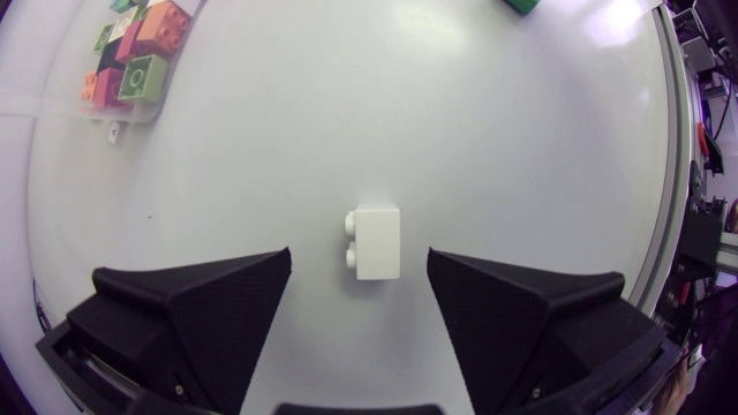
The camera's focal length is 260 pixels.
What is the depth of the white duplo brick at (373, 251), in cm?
11.4
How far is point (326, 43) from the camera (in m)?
0.139
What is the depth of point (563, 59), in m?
0.130
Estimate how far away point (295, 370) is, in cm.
14.7
